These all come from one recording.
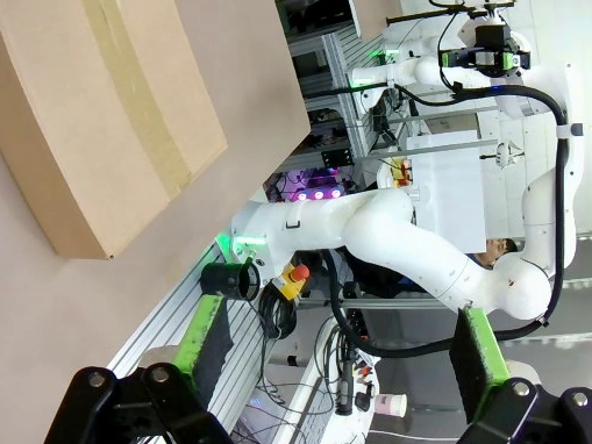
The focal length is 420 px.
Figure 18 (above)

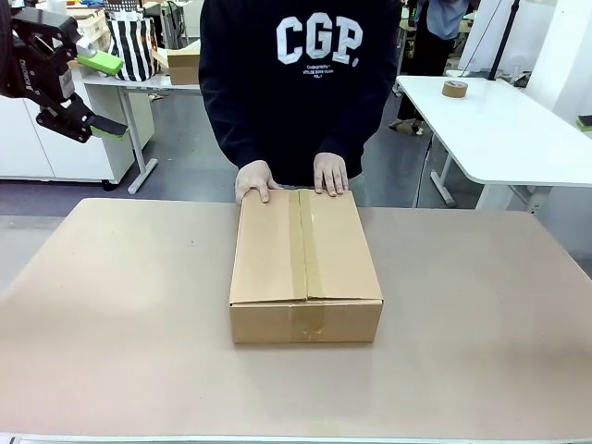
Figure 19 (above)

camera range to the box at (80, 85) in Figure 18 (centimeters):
35.6
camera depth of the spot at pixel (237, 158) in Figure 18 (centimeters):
76.5
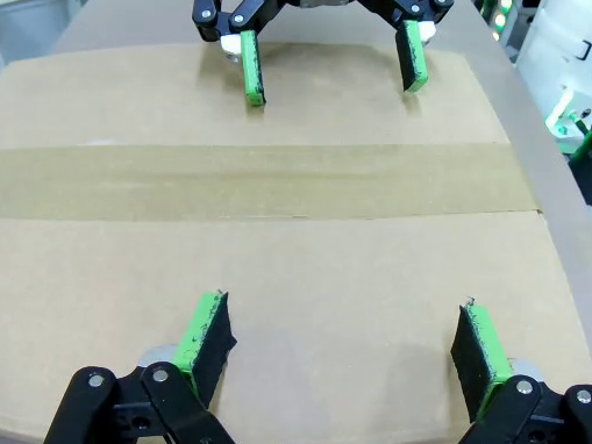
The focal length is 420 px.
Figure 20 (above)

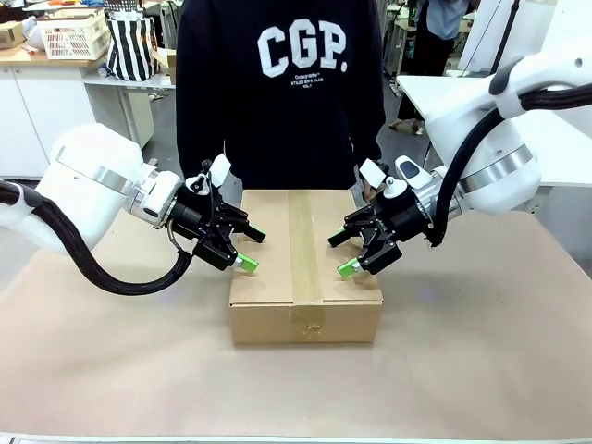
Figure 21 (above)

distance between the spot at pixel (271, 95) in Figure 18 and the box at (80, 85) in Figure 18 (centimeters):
55.9
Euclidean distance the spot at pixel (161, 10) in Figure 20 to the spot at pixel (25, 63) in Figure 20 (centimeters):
29.7
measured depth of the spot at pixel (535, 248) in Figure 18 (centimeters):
68.9
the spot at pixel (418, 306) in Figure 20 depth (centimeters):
15.6
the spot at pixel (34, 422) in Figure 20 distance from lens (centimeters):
12.3
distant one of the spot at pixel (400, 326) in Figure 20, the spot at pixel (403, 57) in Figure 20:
spot at pixel (403, 57) in Figure 20
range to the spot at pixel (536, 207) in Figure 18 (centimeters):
68.4
